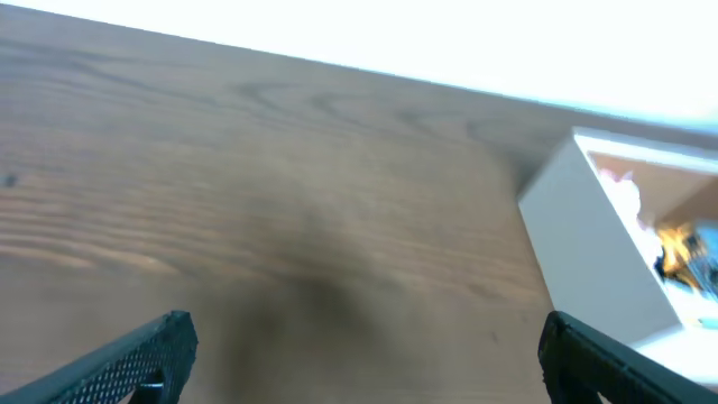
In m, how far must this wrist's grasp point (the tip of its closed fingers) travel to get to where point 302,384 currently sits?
0.183

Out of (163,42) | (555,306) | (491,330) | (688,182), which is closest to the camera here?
(491,330)

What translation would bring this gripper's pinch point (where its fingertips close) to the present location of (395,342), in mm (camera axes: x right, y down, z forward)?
(27, 74, 186)

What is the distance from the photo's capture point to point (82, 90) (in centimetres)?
38.2

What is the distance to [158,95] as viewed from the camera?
0.400 meters

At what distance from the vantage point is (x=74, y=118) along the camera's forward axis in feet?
1.166

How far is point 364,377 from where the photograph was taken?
26.0cm

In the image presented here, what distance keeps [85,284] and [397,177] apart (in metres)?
0.288

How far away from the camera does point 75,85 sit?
0.385 metres

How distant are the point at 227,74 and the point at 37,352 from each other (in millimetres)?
340

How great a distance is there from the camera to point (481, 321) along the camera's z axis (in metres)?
0.308

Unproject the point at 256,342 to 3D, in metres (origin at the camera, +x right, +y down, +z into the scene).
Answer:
(-0.075, 0.100, 0.260)

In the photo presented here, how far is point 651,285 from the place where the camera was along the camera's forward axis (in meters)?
0.236

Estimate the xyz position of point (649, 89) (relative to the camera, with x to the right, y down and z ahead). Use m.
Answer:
(0.446, -0.176, 0.559)

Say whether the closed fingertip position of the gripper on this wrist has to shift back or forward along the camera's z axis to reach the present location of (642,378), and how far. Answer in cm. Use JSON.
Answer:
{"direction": "back", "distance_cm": 3.2}

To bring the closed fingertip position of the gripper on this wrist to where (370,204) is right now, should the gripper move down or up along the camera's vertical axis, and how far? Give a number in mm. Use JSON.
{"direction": "up", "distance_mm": 32}

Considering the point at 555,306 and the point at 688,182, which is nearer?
the point at 555,306

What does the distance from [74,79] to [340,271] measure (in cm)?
36.0

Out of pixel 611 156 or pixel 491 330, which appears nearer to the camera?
pixel 491 330

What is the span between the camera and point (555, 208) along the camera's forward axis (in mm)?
341

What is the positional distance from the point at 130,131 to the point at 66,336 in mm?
204

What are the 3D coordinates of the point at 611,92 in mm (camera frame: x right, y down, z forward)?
(391, -172, 563)

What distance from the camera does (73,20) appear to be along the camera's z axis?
0.455m

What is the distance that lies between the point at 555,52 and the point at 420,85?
0.640 ft

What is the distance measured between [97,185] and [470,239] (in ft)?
1.133

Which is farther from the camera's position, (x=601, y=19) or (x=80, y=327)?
(x=601, y=19)

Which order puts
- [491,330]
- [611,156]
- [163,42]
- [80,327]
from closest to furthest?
[80,327]
[491,330]
[611,156]
[163,42]
